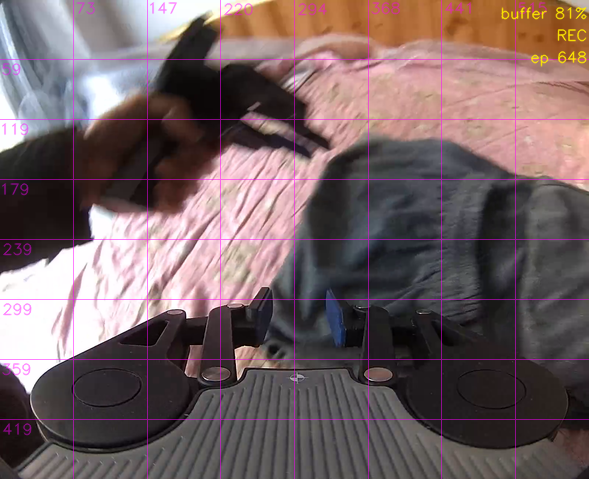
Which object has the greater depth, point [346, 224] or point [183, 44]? Point [346, 224]
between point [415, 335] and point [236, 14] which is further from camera Point [236, 14]
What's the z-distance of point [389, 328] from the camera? 8.2 centimeters
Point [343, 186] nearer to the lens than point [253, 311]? No
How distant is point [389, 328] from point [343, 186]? 23.7 centimeters
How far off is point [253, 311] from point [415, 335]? 5.7 centimeters
